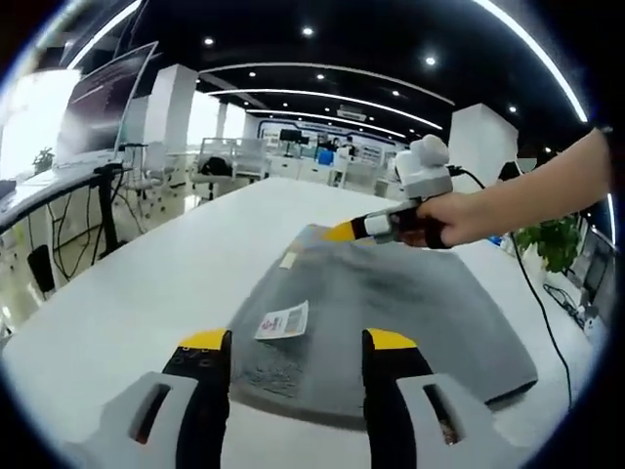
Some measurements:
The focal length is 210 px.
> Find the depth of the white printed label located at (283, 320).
6.0 inches
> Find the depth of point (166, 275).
8.0 inches
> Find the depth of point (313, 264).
11.4 inches
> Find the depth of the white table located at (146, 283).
7.1 inches
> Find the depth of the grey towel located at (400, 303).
9.1 inches
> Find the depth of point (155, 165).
91.3 inches
